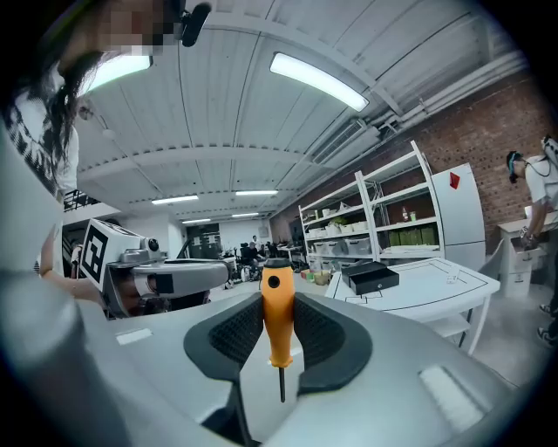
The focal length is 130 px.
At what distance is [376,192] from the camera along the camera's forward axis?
217.8 centimetres

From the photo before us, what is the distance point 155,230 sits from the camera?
148.43 inches

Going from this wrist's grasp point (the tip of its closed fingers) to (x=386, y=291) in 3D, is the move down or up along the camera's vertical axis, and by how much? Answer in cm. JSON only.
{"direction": "down", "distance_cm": 25.8}

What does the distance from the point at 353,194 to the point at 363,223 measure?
1049 millimetres

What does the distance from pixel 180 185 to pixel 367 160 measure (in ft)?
14.70

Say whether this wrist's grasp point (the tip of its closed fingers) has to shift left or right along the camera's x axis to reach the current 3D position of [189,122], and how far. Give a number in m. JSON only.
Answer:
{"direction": "left", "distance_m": 1.251}

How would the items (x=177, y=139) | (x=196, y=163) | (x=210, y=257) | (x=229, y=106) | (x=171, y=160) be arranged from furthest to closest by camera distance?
(x=210, y=257) → (x=196, y=163) → (x=171, y=160) → (x=177, y=139) → (x=229, y=106)

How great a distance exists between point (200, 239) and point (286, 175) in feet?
14.45

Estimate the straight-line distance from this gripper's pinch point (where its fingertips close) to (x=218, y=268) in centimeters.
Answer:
6.6

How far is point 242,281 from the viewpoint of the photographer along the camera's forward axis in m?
3.74

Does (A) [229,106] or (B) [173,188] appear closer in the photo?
(A) [229,106]

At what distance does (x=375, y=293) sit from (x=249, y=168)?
10.640ft

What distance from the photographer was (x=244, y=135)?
194.5 cm

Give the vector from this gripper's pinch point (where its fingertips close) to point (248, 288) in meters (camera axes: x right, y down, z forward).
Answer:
(-0.731, 1.536, 2.995)

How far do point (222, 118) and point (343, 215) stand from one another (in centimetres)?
287.4

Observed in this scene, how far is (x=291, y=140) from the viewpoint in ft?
7.39

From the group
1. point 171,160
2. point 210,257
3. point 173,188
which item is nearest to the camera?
point 171,160

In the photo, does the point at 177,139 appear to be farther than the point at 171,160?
No

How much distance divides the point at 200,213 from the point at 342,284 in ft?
18.77

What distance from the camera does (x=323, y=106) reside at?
1.51 metres

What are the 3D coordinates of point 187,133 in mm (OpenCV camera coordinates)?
(-1391, -1423, 1548)

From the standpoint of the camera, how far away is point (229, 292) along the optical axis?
117.39 inches

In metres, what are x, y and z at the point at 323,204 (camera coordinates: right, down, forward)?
(1.162, -0.538, 3.297)

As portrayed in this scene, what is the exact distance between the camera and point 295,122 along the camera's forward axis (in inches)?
71.61

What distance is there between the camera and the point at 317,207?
138.12 inches

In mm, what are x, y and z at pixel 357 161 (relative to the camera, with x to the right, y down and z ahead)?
(1776, -1417, 2514)

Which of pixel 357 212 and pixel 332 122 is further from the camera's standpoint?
pixel 357 212
